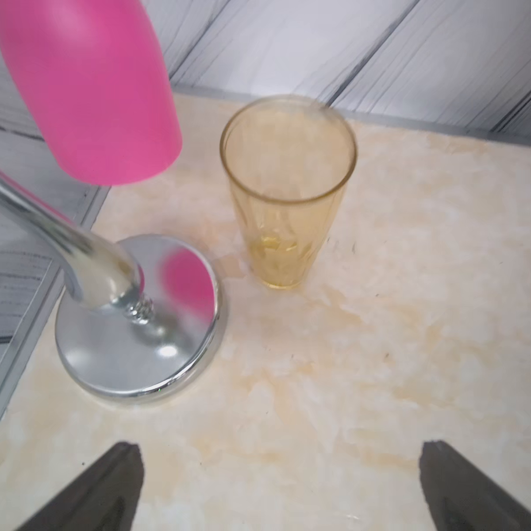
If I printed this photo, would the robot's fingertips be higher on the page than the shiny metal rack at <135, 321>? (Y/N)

N.

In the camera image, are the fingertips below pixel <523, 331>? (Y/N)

Y.

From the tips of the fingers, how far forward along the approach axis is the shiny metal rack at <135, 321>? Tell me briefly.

Around 13.0 cm to go.

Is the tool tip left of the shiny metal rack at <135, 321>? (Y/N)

N.

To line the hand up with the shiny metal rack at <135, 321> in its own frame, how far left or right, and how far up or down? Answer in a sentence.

Go 10.4 cm left and 4.8 cm down.

